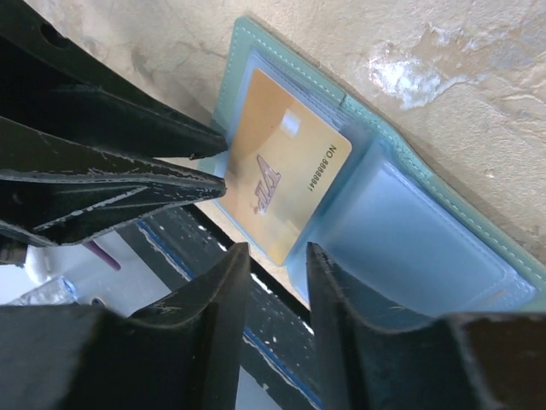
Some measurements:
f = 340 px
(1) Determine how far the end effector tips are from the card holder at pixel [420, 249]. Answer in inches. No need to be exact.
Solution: 2 in.
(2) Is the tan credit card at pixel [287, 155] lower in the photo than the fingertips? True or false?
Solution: False.
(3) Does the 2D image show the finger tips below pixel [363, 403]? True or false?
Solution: False.
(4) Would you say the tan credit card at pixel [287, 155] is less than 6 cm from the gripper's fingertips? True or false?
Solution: True.
